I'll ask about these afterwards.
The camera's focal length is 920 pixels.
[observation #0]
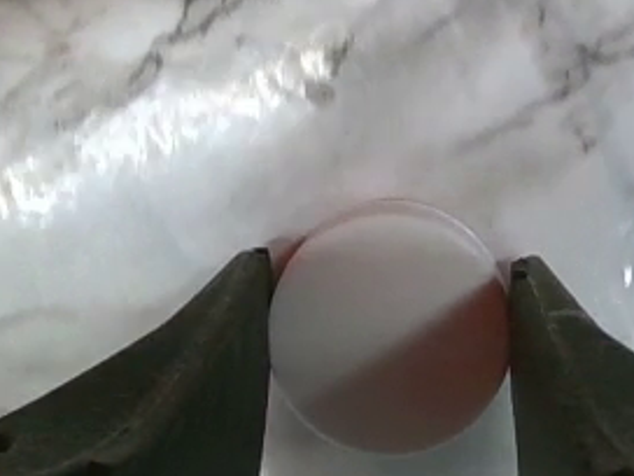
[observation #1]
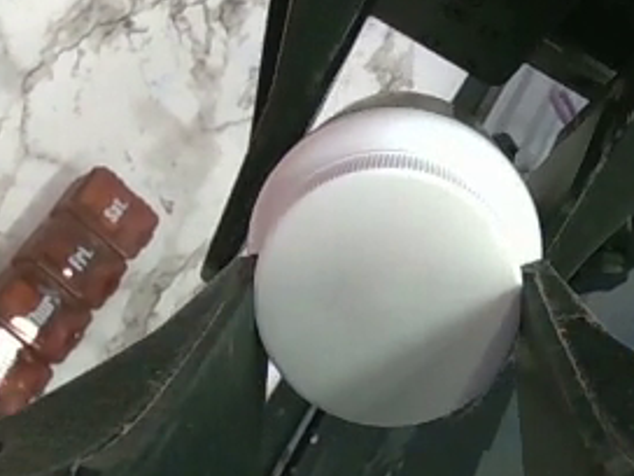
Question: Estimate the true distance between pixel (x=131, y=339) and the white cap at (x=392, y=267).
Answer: 33.2 cm.

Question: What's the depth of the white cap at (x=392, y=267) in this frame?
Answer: 13.0 cm.

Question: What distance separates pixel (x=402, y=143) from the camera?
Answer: 13.9 cm.

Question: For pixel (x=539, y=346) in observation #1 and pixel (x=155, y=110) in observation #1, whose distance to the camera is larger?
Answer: Pixel (x=155, y=110) in observation #1.

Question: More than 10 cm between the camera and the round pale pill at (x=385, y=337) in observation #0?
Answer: Yep.

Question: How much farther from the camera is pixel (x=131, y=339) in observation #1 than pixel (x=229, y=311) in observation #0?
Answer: 32.4 cm.

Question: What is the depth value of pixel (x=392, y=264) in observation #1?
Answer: 13.0 cm.

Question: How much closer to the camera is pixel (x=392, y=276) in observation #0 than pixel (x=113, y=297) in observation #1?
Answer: 29.9 cm.

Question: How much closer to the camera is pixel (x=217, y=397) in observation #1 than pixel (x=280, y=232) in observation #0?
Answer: 4.6 cm.

